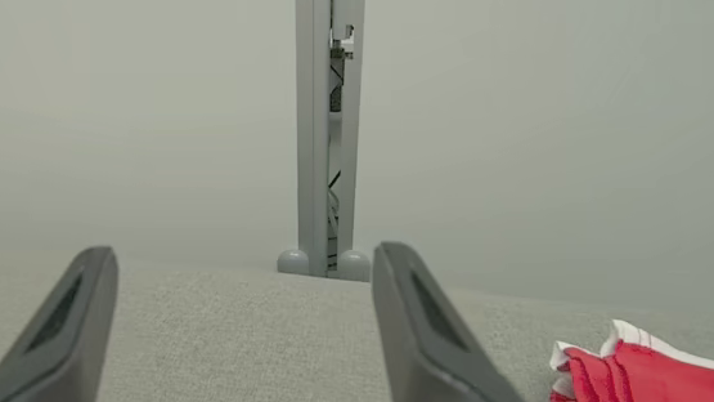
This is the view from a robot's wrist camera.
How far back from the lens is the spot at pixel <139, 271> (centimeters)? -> Close to 46 cm.
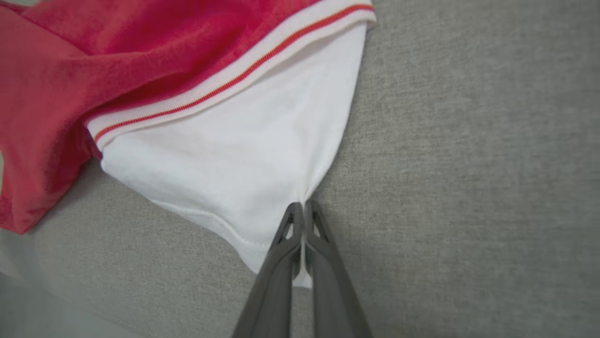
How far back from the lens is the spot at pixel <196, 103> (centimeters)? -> Close to 12 cm.
